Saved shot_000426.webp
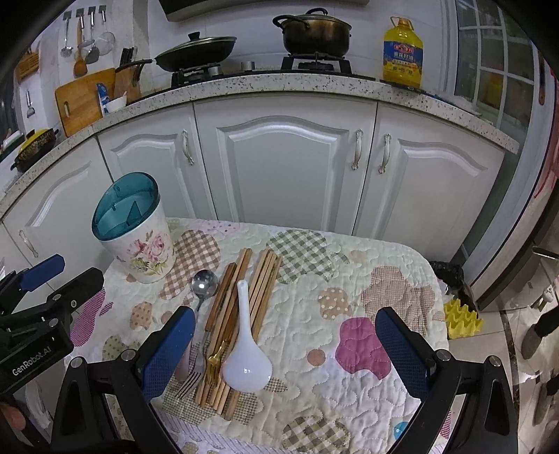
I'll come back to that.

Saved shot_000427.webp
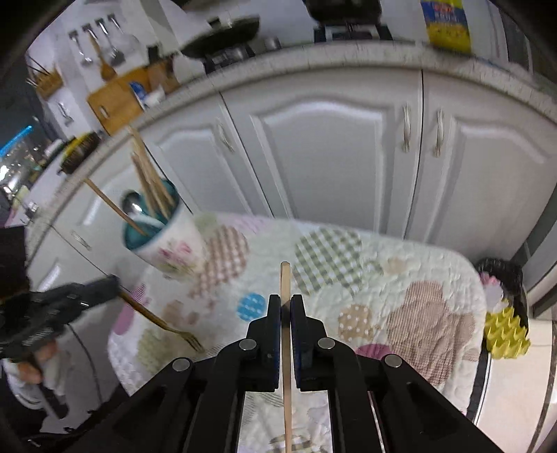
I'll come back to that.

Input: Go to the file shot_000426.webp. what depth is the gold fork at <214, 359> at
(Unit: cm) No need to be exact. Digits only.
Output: 22
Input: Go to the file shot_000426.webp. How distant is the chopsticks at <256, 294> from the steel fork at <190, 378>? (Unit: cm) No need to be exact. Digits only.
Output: 14
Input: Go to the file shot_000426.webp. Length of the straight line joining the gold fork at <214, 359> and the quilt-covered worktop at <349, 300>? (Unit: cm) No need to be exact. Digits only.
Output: 19
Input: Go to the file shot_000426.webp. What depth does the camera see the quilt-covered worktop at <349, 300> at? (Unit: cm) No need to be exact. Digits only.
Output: 28
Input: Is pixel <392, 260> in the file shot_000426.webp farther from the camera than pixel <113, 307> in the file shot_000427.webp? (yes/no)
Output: no
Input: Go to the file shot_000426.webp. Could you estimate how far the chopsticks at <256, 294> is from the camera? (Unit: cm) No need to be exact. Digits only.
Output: 28
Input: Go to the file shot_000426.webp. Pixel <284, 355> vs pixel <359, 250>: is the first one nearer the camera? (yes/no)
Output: yes
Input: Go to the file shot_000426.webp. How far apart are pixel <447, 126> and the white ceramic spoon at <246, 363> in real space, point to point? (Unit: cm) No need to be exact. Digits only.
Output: 63
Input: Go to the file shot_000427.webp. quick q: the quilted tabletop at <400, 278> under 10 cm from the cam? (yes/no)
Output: no
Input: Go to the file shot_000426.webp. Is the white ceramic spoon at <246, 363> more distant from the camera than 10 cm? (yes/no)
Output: yes
